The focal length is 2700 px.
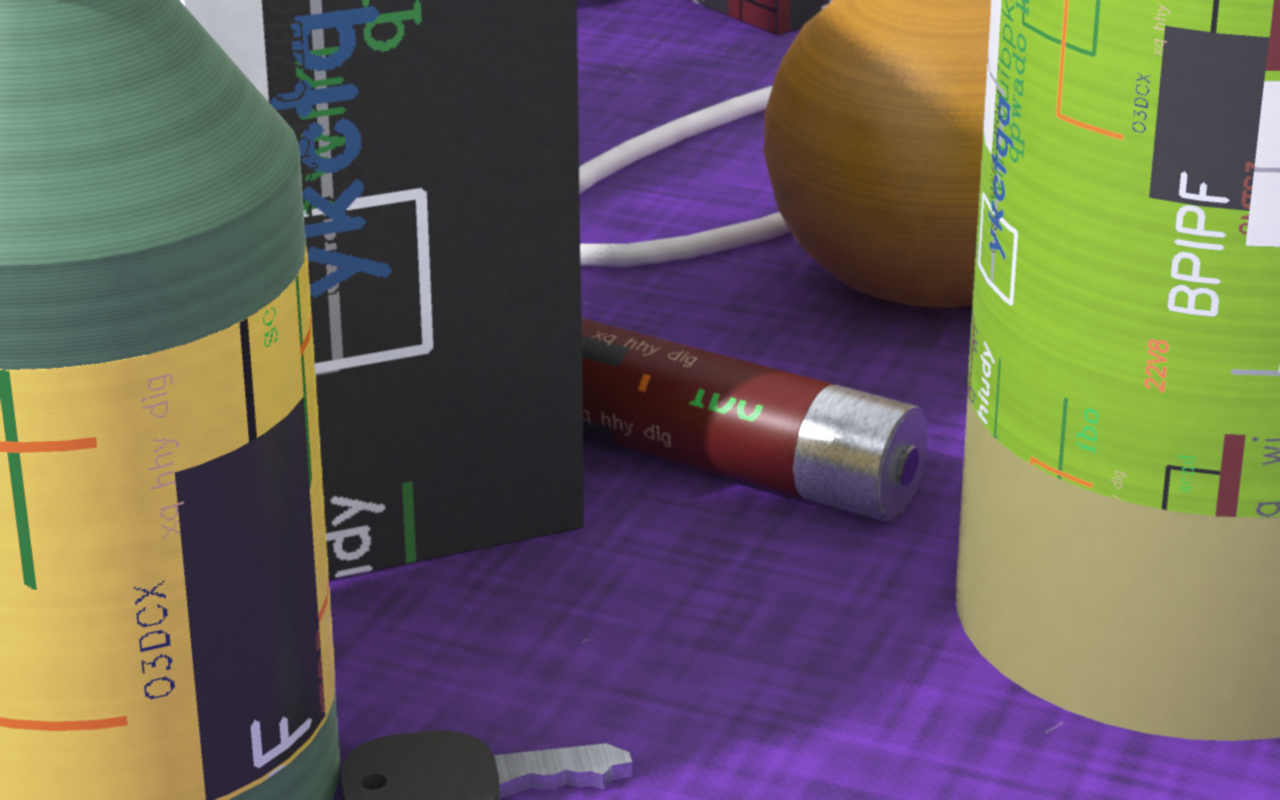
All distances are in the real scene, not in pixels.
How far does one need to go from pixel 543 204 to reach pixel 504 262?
1.2 centimetres

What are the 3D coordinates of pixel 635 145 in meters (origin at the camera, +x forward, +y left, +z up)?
(0.617, 0.001, 0.058)

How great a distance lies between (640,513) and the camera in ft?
1.57

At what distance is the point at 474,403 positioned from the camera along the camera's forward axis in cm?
45.3

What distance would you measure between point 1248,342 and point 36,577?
0.563 ft

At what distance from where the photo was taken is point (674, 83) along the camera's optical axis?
66.3cm

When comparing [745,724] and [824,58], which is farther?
[824,58]

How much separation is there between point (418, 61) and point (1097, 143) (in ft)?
0.36

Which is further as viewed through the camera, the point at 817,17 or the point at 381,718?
the point at 817,17

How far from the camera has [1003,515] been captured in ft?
1.39

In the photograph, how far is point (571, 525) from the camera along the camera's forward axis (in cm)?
47.2

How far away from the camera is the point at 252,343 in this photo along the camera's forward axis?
35.4cm

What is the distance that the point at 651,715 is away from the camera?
423mm

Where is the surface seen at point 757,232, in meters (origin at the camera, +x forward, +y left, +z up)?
(0.577, -0.025, 0.036)

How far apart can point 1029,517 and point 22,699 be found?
154mm

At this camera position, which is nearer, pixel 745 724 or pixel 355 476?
pixel 745 724

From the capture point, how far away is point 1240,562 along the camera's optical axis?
402 mm
